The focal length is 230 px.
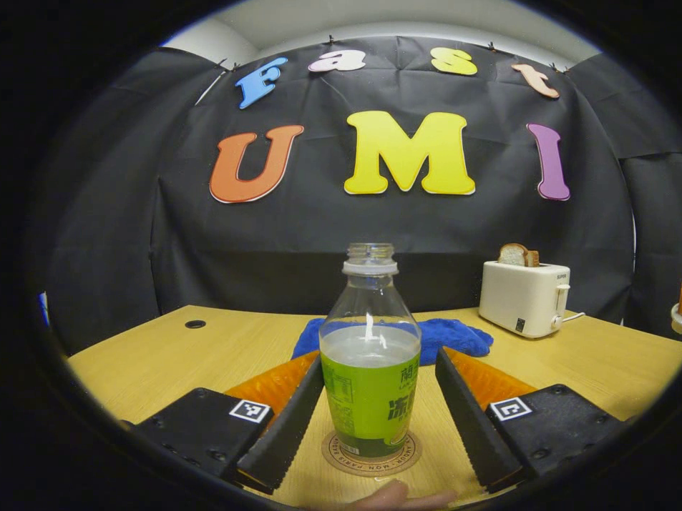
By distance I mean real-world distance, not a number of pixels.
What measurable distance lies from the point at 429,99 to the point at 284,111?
1.414 ft

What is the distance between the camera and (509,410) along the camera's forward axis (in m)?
0.05

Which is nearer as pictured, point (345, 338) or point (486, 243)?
point (345, 338)

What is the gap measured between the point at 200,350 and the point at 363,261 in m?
0.36

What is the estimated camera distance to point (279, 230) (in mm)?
510

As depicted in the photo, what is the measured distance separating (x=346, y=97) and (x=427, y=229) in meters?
0.49

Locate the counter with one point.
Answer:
[157, 355]

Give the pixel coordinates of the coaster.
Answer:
[373, 468]

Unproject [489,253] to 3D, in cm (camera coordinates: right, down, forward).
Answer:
(36.1, -0.7, 46.7)

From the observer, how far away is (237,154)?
1.784 ft

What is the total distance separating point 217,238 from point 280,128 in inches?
14.92

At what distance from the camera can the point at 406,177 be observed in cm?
47.8

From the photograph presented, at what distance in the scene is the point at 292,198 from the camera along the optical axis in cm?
50.8

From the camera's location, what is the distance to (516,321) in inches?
12.30

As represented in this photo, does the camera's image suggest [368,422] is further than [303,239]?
No

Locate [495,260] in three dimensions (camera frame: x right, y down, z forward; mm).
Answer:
(380, 13, 466)

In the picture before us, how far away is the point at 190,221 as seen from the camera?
544mm

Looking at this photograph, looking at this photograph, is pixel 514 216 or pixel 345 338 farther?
pixel 514 216

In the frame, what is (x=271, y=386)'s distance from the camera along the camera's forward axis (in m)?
0.10
